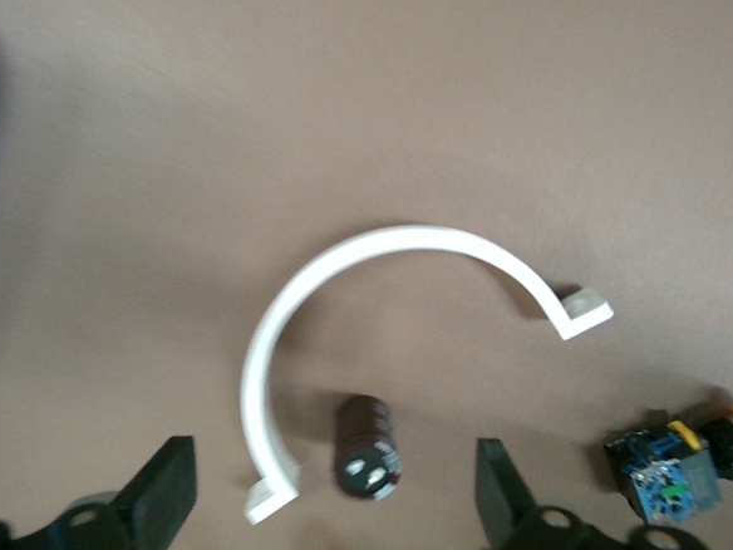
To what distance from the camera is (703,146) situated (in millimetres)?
224

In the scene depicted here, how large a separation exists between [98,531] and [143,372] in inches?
5.89

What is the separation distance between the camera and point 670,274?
23.5cm

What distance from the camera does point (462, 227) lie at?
229mm

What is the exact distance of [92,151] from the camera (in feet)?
0.722

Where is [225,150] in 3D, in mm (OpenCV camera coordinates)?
(-64, -56, 221)

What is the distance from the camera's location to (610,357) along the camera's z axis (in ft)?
0.797

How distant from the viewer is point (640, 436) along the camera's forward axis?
0.805ft

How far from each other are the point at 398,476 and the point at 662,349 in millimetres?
149

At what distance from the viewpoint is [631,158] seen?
8.86 inches

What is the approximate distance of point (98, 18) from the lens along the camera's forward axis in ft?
0.689

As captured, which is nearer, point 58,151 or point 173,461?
point 173,461

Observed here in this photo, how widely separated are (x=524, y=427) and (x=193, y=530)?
184mm

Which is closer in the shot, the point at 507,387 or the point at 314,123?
the point at 314,123

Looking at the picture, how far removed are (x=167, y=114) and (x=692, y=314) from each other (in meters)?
0.268

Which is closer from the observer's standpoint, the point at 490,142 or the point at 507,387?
the point at 490,142

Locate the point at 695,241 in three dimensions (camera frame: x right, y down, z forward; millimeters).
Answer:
(159, -16, 233)
